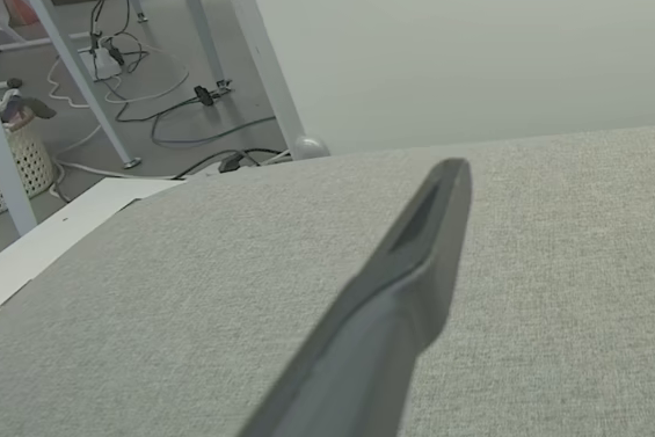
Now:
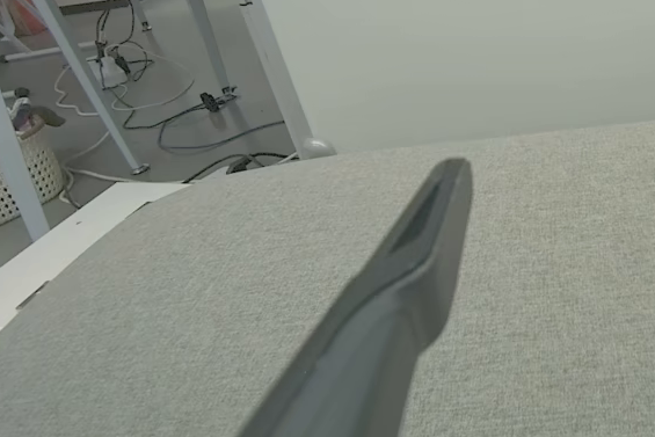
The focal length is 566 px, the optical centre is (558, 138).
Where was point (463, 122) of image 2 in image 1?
[459, 122]
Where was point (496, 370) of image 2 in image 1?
[489, 398]
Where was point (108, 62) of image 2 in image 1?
[102, 53]
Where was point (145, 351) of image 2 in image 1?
[116, 368]
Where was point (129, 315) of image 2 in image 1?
[102, 327]
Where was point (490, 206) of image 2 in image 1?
[486, 216]
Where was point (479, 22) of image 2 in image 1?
[477, 19]
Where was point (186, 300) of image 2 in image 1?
[162, 312]
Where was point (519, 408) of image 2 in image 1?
out of view
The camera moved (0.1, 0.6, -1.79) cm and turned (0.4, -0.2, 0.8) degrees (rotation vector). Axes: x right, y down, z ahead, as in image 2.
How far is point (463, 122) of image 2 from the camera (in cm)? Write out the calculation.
In image 1: (459, 122)
Lens distortion: small
With the camera's turn undone = (459, 122) rotated by (-0.4, 0.2, -0.8) degrees = (461, 127)
Disparity in y = 127 - 122 = 5 px, too small to triangulate
Depth by eye ~ 69.3 cm
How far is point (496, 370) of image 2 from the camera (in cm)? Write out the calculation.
In image 1: (489, 398)
Lens distortion: small
With the camera's turn undone = (489, 398) rotated by (-0.4, 0.2, -0.8) degrees = (494, 404)
Disparity in y = 404 - 370 = 34 px
Pixels from centre = 404 - 138 = 266 px
Depth = (focal length * move down - pixels from centre * move ahead) / disparity = (566 * 0.6 - 266 * (-1.79)) / 34 = (339.6 - (-476.14)) / 34 = 815.74 / 34 = 24.0 cm
